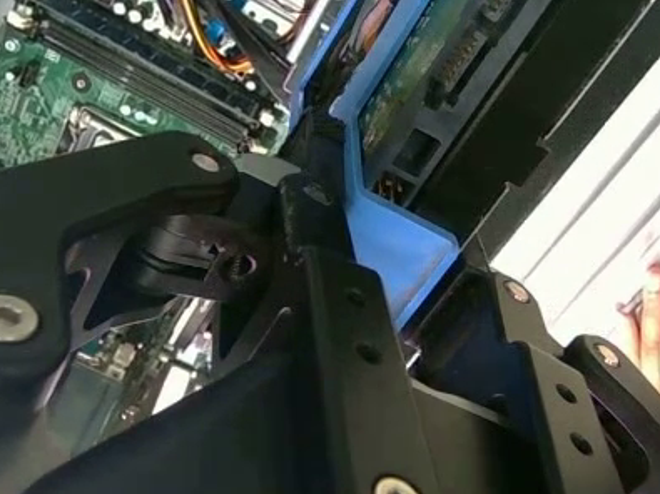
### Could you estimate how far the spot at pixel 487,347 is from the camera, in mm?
116 mm

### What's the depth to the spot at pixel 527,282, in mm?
464 mm

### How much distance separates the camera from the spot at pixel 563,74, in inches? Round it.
5 in

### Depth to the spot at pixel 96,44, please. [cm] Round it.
37 cm

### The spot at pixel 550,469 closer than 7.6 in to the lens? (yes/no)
yes

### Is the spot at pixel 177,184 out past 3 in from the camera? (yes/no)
yes

